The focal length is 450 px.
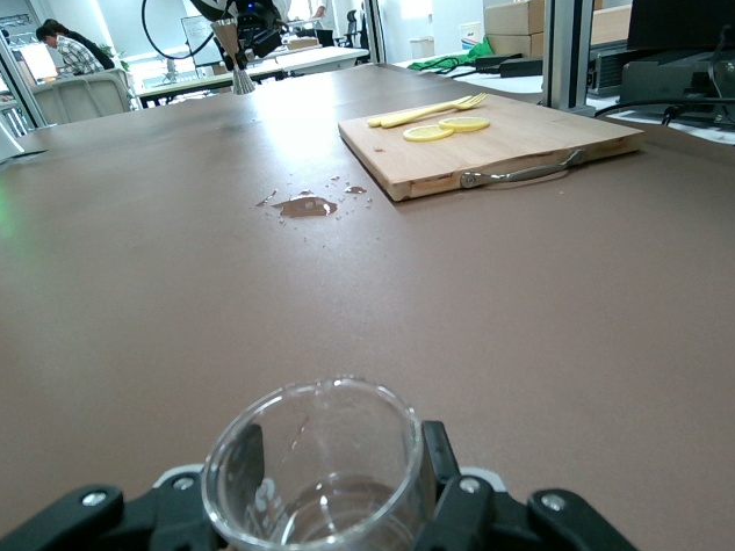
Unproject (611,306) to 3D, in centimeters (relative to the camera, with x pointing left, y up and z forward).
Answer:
(-12.1, -1.6, 22.0)

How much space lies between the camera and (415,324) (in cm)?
23.3

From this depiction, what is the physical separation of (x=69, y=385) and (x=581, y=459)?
0.243 m

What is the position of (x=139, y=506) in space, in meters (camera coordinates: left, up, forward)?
(0.058, -0.059, 0.114)

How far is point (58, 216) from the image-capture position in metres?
0.522

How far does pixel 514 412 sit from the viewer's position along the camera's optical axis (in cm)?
17.3

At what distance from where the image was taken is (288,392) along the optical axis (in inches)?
6.38

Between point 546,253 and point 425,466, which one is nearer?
point 425,466

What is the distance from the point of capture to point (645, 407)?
165mm

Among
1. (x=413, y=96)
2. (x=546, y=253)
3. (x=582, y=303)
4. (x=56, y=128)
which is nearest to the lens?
(x=582, y=303)

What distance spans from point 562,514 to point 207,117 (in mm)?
1138

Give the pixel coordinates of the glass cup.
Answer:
(311, 473)

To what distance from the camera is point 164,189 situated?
0.553 m

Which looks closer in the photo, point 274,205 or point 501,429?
point 501,429

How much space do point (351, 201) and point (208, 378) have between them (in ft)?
0.765

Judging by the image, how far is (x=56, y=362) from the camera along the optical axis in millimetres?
255

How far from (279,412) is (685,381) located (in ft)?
0.512

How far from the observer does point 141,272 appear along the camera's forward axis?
34.6cm
